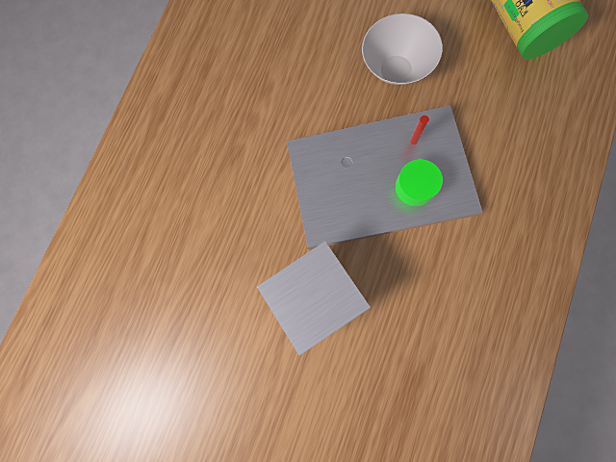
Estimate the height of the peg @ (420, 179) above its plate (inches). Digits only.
1
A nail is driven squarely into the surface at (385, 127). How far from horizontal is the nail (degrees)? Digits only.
90
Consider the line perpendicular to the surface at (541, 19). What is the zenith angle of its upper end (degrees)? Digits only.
44
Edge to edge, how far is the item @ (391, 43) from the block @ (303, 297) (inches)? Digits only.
8
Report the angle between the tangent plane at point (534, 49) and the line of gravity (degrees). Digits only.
0
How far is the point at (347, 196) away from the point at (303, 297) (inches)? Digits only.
6
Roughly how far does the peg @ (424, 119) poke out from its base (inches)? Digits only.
2
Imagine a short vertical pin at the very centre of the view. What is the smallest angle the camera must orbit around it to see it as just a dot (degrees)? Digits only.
12
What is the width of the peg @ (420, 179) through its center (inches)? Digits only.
2
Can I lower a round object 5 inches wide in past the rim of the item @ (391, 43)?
No.
